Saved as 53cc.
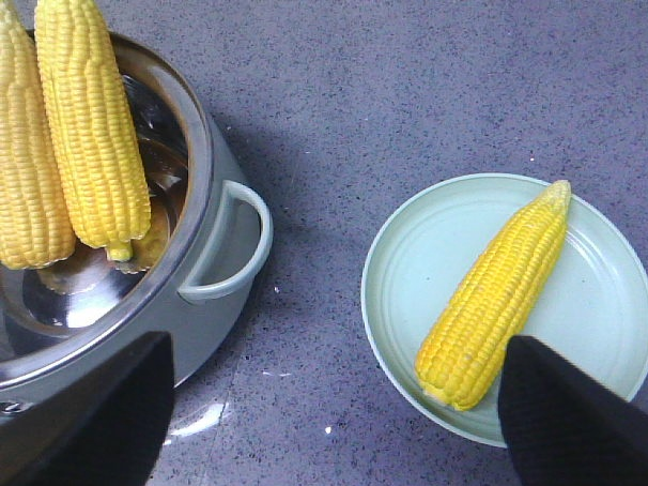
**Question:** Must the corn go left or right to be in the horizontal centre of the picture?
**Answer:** left

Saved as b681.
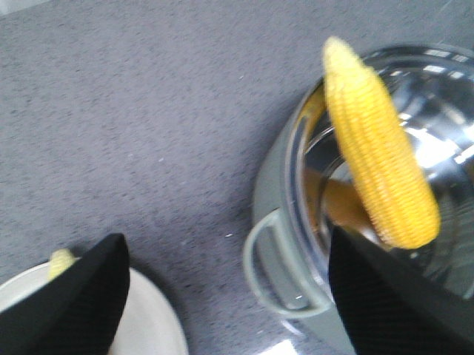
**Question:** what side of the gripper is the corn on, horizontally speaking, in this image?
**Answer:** right

